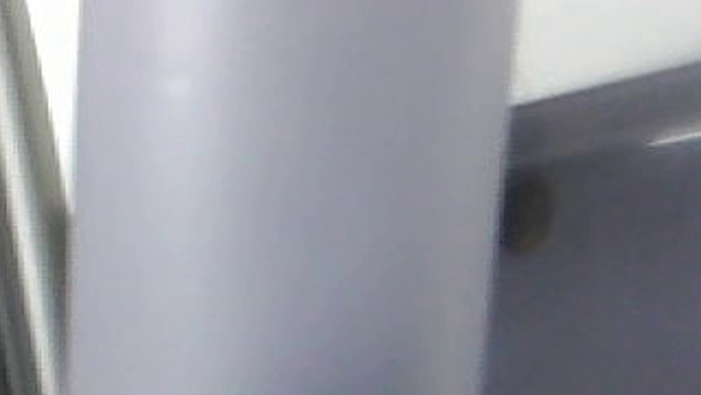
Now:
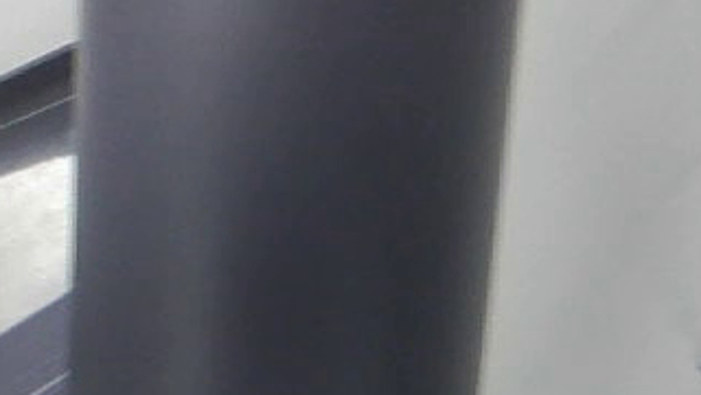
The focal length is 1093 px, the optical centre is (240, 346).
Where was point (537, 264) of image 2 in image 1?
out of view
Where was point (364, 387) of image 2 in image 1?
moved
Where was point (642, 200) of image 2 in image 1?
out of view
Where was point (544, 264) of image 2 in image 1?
out of view
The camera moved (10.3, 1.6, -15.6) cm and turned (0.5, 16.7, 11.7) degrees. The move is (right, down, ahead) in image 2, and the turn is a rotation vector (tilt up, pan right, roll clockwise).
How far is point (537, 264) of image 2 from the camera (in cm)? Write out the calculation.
Match in image 1: out of view, so can't triangulate
Depth ≈ 31.9 cm
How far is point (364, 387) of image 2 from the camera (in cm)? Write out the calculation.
Match in image 1: it moved, so can't triangulate
Depth ≈ 8.1 cm
